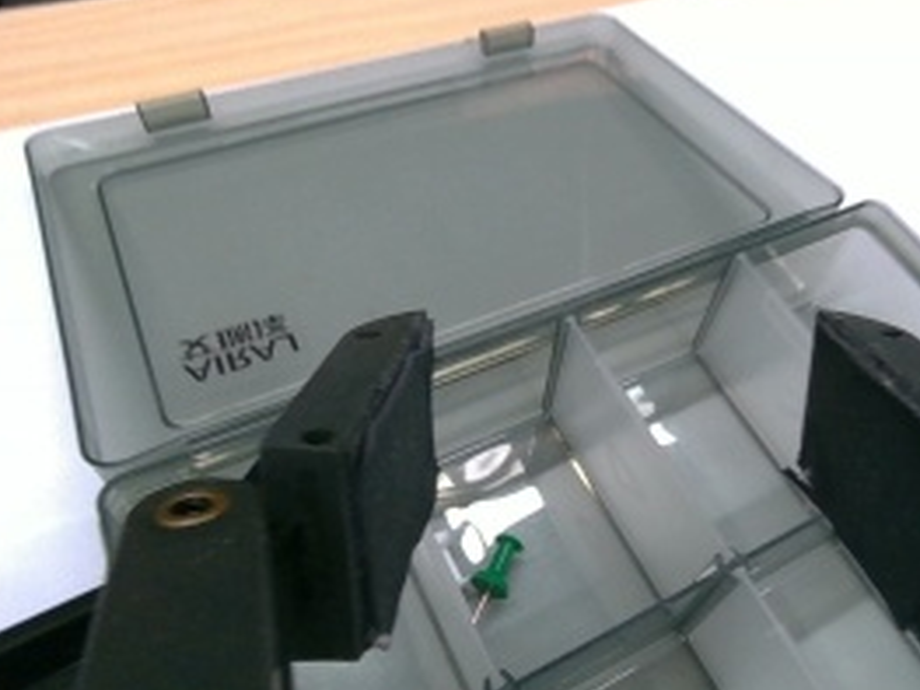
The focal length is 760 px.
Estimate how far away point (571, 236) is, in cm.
22.6
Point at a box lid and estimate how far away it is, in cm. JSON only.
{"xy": [466, 180], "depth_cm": 23.5}
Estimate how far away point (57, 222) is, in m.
0.205
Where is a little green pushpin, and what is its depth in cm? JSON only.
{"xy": [487, 579], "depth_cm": 16.8}
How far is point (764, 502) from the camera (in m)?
0.193
